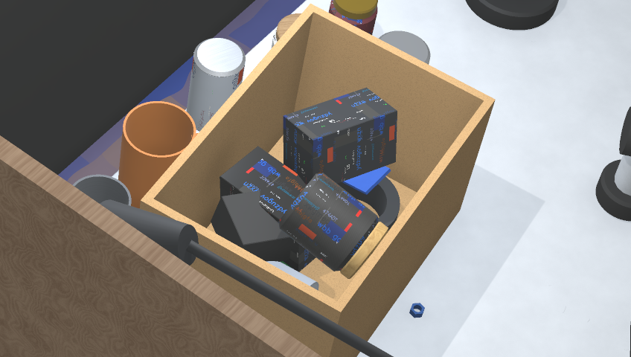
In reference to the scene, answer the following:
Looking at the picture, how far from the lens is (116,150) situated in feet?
10.673

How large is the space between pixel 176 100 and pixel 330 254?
1.217 meters

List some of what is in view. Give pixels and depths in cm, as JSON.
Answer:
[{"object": "box", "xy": [341, 137], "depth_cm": 224.8}, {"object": "can", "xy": [213, 77], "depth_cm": 241.9}]

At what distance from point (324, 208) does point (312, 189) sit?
0.025 metres

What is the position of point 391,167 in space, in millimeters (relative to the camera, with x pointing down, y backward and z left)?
(-14, -2486, -98)

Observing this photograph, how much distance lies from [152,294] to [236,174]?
0.631 metres

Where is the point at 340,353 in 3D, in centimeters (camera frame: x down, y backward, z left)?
(20.1, -221.4, -2.9)

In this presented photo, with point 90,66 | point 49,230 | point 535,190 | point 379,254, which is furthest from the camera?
point 90,66

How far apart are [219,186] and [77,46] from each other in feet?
2.322

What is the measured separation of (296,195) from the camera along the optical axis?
226.2cm

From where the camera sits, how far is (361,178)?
7.926 ft

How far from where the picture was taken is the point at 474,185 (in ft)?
8.256

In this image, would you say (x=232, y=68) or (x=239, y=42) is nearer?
(x=232, y=68)

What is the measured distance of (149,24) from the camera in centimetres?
317.9

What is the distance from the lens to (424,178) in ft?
8.092

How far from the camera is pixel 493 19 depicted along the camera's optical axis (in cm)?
269.0

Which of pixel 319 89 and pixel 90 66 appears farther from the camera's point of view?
pixel 90 66

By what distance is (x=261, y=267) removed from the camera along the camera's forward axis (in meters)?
2.115
